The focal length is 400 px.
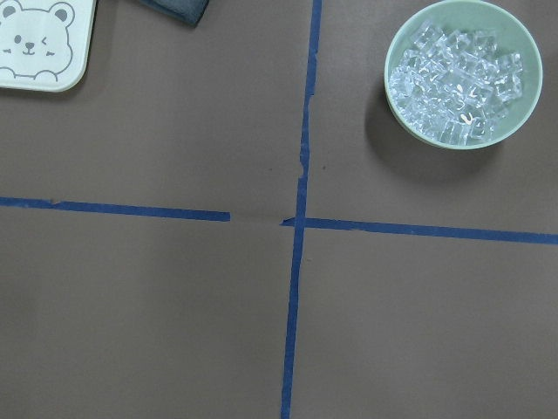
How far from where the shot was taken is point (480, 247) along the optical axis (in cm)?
39.7

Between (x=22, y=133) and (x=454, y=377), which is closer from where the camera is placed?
(x=454, y=377)

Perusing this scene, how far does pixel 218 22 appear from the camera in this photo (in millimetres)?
432

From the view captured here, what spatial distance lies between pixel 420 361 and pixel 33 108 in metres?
0.486

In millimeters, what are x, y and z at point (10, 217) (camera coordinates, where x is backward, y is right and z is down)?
(-435, -291, 10)

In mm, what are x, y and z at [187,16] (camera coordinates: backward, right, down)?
(-422, -97, -201)

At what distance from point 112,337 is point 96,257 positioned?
8.4 centimetres

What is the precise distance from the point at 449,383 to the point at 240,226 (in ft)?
0.841

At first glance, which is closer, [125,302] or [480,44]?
[480,44]

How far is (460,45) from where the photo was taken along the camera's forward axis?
0.378m

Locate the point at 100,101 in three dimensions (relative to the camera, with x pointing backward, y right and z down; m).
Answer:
(-0.436, -0.194, -0.115)

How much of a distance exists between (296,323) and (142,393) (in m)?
0.174

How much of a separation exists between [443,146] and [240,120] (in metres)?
0.201

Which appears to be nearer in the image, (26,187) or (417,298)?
(417,298)

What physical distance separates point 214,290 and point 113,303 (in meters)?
0.108

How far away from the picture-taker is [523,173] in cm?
39.9

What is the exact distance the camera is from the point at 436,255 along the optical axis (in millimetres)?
399

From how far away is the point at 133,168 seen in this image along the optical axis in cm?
42.9

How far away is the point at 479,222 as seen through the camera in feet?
1.307

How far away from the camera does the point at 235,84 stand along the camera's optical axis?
0.426m

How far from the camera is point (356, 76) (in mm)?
417
